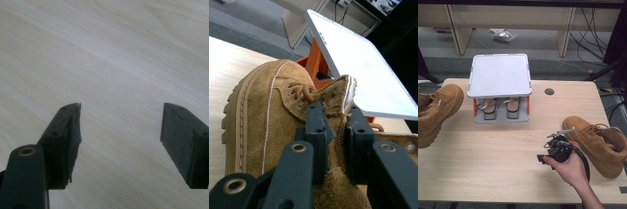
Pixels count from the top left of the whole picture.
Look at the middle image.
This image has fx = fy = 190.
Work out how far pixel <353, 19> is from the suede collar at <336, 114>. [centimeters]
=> 178.9 cm
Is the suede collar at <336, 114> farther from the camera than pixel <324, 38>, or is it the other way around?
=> pixel <324, 38>
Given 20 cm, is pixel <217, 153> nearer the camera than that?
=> no
